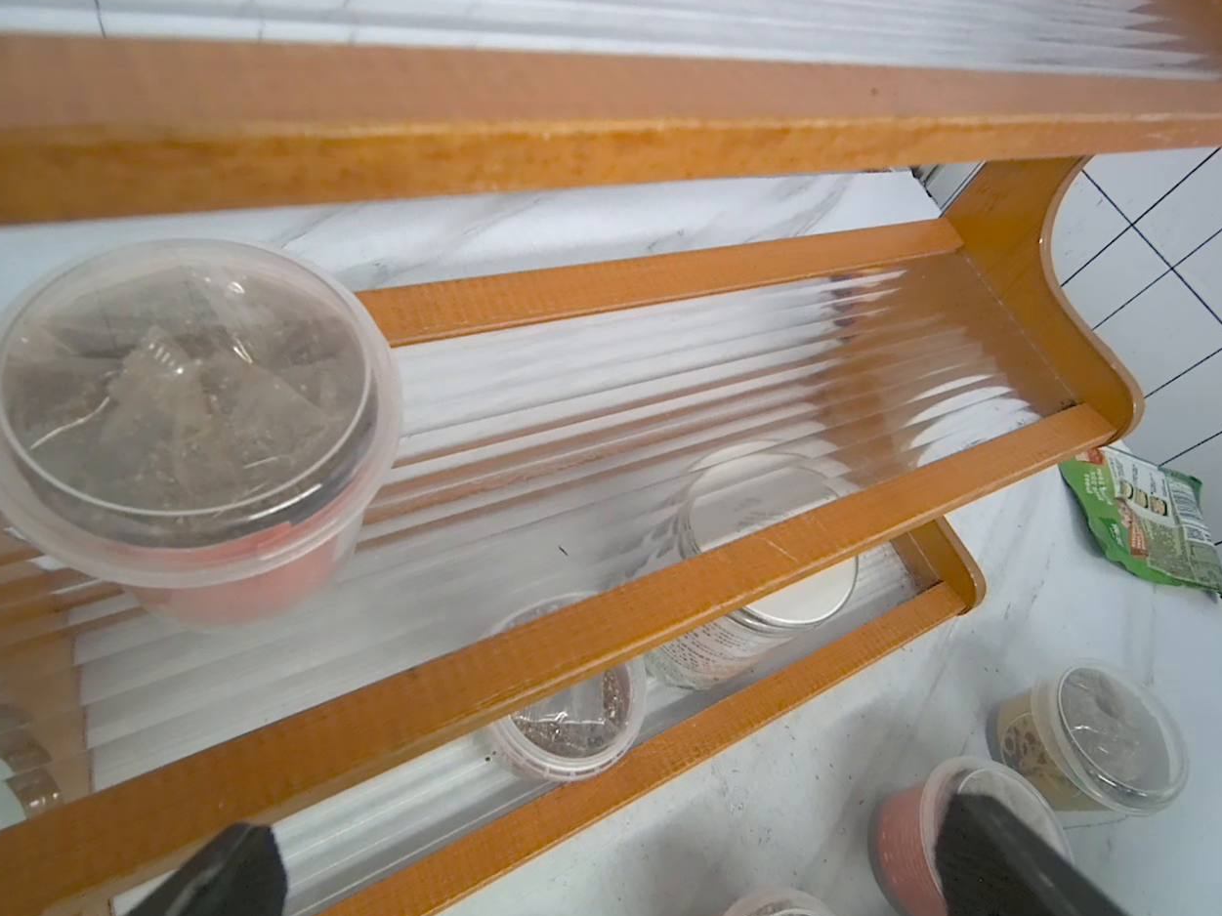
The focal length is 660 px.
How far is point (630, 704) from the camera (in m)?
0.275
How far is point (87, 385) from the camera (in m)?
0.131
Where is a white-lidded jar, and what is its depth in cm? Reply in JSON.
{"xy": [184, 422], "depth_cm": 13.1}
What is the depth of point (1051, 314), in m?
0.342
